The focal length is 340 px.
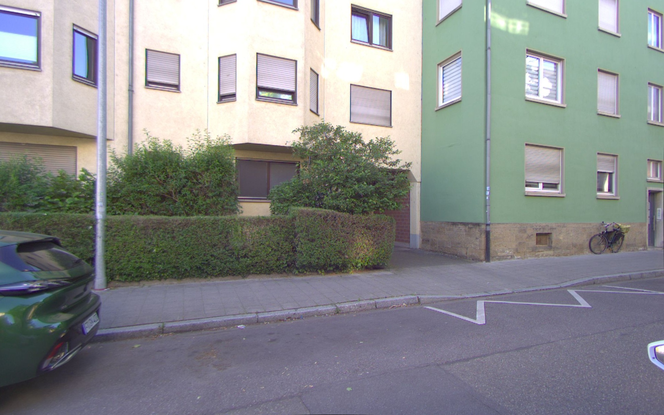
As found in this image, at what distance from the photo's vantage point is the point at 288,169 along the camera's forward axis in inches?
437

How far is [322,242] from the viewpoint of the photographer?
7.78m

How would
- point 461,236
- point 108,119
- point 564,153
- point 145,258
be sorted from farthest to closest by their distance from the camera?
point 564,153, point 461,236, point 108,119, point 145,258

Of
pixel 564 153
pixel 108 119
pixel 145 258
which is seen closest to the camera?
pixel 145 258

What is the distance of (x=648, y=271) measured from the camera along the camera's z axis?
944cm

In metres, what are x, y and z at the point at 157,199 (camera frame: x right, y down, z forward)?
(-4.15, -0.23, 7.98)

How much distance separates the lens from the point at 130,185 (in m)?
7.42

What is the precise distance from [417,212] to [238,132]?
7.21 metres

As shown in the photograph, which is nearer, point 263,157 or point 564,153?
point 263,157

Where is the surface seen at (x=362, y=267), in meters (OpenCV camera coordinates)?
(0.71, 1.40, 8.70)

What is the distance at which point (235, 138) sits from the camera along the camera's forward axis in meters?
9.56

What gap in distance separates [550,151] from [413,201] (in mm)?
4905

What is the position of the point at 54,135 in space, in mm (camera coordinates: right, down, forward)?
(-7055, -1810, 8581)

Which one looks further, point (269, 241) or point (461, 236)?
point (461, 236)

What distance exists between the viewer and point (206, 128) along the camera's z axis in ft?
32.5

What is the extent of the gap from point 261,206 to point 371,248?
410cm

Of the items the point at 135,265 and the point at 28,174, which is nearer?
the point at 135,265

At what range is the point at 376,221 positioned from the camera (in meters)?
8.32

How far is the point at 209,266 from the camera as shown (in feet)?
23.7

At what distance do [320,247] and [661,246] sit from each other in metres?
15.2

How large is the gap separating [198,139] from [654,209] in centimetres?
1811

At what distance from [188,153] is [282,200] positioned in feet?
10.8

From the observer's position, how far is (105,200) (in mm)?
7313
